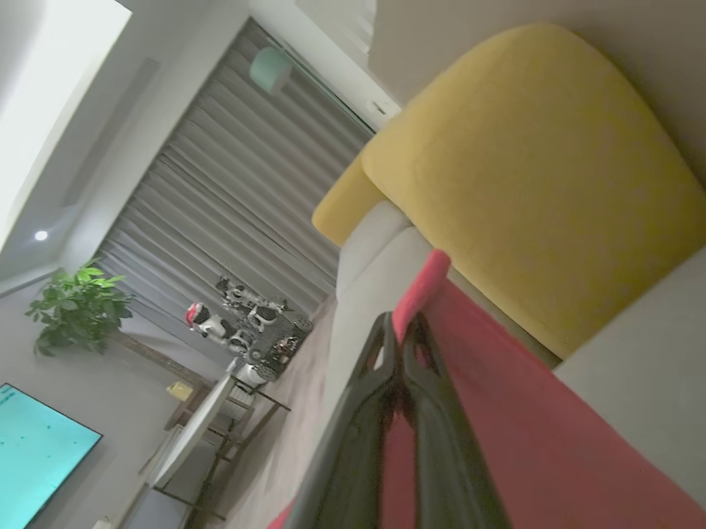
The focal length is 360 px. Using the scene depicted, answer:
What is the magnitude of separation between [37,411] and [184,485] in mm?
1094

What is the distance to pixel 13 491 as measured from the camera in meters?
2.04

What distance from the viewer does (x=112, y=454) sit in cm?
261.9

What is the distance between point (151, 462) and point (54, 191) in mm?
2325

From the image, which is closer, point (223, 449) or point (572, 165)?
point (572, 165)

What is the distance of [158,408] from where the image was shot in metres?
3.15

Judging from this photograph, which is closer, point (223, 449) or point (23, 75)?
point (23, 75)

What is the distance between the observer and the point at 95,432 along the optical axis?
2.62m

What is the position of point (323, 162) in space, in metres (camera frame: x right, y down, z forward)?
(-0.265, -0.962, 3.593)

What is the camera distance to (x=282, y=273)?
387.7 cm

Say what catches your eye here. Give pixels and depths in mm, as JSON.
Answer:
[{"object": "yellow backrest", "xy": [535, 168], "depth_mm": 418}]

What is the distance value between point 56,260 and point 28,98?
180.1 centimetres

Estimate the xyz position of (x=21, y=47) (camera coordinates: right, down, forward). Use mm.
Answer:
(-1863, -1224, 2246)

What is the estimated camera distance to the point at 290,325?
3.51 metres

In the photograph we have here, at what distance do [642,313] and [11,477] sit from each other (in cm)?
308.2

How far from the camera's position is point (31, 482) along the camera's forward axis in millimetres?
2132

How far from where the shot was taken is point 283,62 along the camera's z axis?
2907 mm

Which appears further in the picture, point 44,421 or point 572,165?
point 44,421
